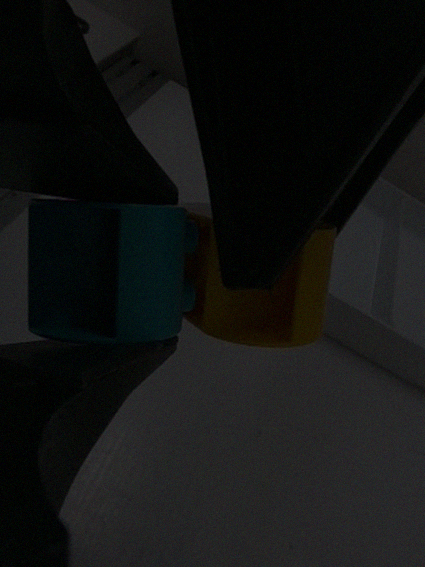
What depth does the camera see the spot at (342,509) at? Roughly 36.8 cm.
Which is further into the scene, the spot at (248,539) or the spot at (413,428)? the spot at (413,428)
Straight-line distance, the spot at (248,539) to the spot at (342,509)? It comes to 8.1 cm.
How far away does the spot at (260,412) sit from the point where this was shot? Estimated at 39.4 cm.
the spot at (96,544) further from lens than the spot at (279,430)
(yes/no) No.
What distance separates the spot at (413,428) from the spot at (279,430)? Somewhere around 13.8 cm.
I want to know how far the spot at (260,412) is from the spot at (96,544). I'd say 15.2 cm.
